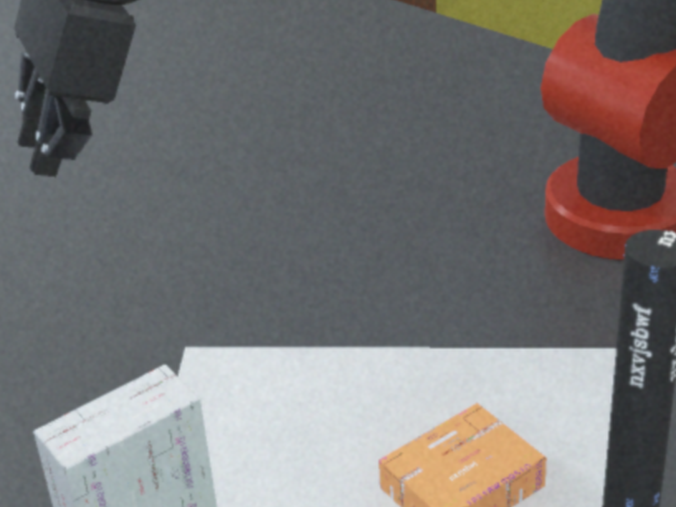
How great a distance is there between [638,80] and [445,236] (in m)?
0.23

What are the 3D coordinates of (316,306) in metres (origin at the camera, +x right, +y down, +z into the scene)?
(-0.018, 0.044, 1.077)

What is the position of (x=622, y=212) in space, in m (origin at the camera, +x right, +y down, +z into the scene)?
(0.244, -0.035, 1.103)

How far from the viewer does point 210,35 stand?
59.16 inches

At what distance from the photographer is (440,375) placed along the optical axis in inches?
39.20

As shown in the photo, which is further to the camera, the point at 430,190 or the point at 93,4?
the point at 430,190

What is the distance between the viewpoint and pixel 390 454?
888 millimetres

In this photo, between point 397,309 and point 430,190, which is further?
point 430,190

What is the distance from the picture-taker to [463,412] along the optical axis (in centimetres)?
91.9

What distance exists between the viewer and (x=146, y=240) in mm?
1169

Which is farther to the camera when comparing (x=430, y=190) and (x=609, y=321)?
(x=430, y=190)

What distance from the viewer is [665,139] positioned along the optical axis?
41.14 inches

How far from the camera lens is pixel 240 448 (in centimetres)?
94.3

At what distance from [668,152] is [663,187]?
63 millimetres

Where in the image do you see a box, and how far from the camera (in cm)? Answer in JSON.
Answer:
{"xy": [138, 504], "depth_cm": 74.1}

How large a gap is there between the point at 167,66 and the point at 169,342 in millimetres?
489

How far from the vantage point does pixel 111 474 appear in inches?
28.23

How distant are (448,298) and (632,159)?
19.2 cm
